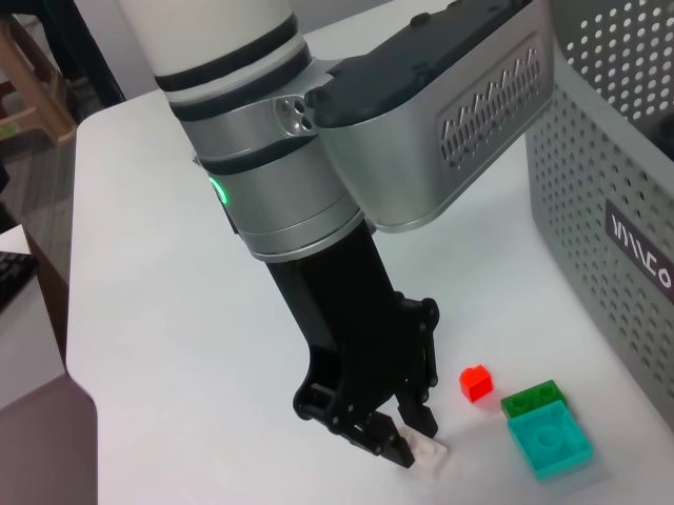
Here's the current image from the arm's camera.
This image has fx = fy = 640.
How far into the scene is the small white block @ column 429, row 455, counting from the camera (cm)? Answer: 35.3
What's the red block @ column 476, row 379's width (cm)? Answer: 1.7
Say the depth of the smaller green brick. (in cm) Answer: 35.3
The red block @ column 476, row 379 is how far from the camera (cm)? Answer: 36.3
